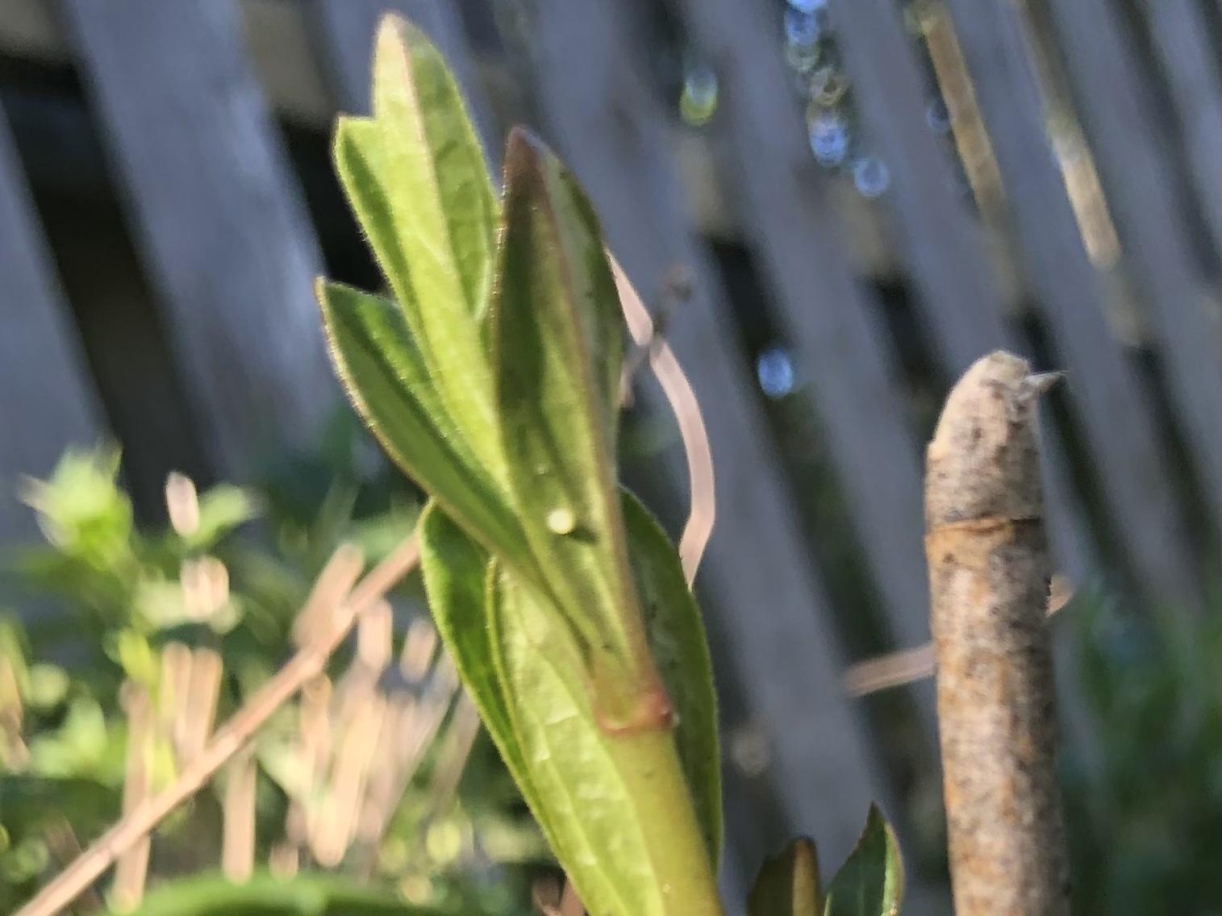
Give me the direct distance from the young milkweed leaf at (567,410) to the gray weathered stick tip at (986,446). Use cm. 2.8
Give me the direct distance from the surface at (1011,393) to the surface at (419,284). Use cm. 4.1
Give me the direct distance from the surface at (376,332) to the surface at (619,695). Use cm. 3.1
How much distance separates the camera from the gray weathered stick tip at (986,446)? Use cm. 12.0
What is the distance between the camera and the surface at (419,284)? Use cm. 12.6
